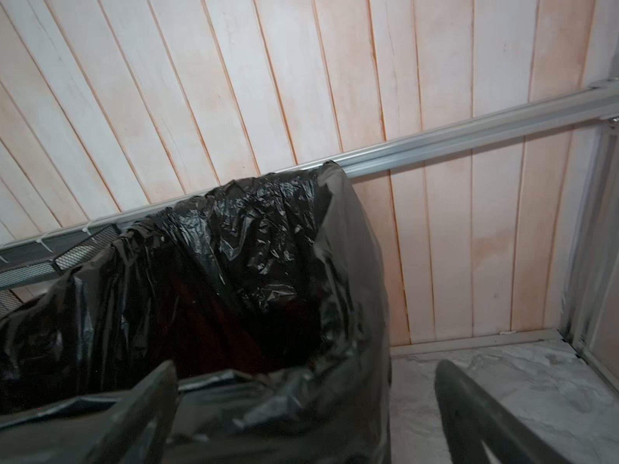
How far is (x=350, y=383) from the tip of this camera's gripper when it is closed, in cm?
1.8

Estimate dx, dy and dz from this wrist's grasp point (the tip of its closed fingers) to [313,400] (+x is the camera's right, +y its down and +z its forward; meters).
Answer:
(0.004, 0.007, -0.002)

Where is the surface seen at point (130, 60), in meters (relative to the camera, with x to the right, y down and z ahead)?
(-0.264, -0.238, 0.370)

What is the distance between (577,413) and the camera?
37.8 cm

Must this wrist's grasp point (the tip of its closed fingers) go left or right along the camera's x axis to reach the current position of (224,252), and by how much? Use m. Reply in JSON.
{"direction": "left", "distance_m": 0.120}

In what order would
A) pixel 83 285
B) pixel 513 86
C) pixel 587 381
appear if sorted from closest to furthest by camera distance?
pixel 83 285
pixel 513 86
pixel 587 381

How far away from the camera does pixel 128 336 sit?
0.278 metres

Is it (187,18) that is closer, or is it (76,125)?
(187,18)

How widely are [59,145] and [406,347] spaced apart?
0.733m

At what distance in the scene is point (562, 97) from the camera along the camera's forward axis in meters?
0.329

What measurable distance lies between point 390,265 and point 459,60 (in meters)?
0.310

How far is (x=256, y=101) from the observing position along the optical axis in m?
0.382

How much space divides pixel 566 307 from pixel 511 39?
436mm

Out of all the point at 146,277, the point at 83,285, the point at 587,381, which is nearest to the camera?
the point at 83,285

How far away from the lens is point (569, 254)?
444mm

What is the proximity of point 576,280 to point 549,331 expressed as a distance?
112 millimetres

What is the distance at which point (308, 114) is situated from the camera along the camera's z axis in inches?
15.12

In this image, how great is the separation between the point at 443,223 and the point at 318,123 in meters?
0.260

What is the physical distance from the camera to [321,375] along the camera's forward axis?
0.097 metres

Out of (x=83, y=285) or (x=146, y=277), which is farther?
(x=146, y=277)

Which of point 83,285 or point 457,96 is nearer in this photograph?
point 83,285

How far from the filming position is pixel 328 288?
130 millimetres

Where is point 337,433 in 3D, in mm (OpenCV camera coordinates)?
(10, 69, 95)

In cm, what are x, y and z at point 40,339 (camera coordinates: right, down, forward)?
(-22.4, 8.4, 21.1)

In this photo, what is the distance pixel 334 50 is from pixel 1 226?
0.712 metres

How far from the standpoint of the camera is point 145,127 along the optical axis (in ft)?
1.352

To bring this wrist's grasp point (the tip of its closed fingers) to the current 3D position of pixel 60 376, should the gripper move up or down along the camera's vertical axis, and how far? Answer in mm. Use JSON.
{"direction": "down", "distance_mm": 67}
